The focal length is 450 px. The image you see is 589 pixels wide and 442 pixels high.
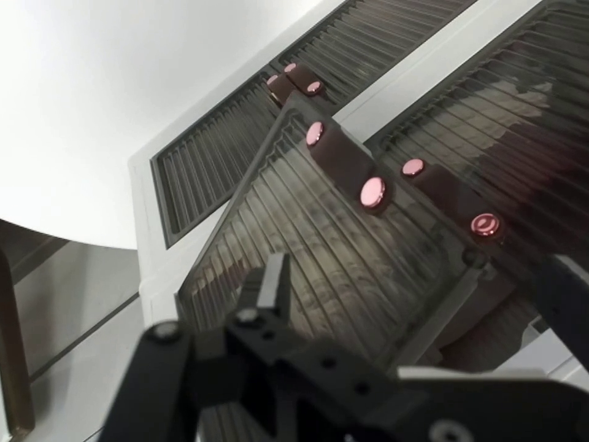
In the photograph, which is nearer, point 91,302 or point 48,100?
point 48,100

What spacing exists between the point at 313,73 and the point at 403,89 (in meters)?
0.13

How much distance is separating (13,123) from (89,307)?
0.62m

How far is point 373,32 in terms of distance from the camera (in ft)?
1.64

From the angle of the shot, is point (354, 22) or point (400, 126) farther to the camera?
point (354, 22)

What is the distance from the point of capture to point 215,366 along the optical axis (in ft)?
0.37

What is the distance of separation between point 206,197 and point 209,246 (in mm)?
90

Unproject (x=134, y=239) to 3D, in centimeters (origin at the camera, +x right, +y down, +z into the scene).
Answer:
(-24.4, 2.9, 71.0)

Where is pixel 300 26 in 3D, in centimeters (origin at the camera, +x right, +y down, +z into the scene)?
(0.8, -26.4, 61.1)

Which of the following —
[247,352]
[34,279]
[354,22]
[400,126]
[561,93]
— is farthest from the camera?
[34,279]

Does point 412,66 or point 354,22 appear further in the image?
point 354,22

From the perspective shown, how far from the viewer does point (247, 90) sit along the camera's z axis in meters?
0.58

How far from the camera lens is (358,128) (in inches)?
15.40

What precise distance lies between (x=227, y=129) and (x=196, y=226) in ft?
0.51

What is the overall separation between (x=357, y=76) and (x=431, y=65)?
3.33 inches

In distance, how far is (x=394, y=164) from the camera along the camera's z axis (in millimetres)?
338

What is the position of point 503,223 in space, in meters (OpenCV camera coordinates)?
(0.115, 0.002, 0.241)

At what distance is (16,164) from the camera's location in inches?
23.73

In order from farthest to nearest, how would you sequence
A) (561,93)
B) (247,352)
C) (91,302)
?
1. (91,302)
2. (561,93)
3. (247,352)

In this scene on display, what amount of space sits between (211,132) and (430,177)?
342mm

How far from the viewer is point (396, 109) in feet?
1.25

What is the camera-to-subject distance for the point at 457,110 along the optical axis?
343 mm

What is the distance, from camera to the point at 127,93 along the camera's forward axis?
59.8 cm
